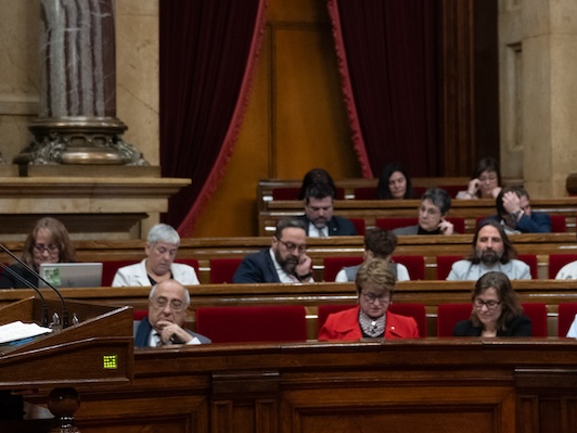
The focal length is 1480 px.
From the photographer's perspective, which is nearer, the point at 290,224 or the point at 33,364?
the point at 33,364

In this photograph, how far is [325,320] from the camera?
6.01m

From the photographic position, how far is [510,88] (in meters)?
11.0

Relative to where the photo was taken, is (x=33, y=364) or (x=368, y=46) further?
(x=368, y=46)

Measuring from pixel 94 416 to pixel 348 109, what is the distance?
21.8ft

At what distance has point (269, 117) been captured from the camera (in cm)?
1144

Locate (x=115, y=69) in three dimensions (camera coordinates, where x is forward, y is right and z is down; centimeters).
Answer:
(845, -97, -82)

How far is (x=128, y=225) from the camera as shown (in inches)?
324

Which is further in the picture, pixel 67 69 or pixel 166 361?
pixel 67 69

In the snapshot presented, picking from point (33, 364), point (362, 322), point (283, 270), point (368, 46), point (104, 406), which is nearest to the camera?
point (33, 364)

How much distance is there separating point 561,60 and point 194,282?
408 centimetres

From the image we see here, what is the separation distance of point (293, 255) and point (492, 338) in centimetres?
208

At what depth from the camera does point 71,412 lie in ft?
10.1

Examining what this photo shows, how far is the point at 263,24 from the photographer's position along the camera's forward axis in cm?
1096

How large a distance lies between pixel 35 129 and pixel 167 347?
143 inches

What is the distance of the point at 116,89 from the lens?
28.3ft

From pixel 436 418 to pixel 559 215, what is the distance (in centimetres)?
437

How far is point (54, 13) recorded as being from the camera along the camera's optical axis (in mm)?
8206

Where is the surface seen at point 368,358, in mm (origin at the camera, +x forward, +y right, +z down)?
(5036, 271, 484)

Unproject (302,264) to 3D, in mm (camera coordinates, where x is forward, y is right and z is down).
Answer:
(7064, 65, 227)

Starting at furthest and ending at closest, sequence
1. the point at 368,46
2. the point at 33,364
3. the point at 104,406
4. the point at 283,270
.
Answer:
the point at 368,46 → the point at 283,270 → the point at 104,406 → the point at 33,364

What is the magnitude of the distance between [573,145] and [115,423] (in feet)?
20.1

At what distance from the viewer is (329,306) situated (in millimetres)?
6312
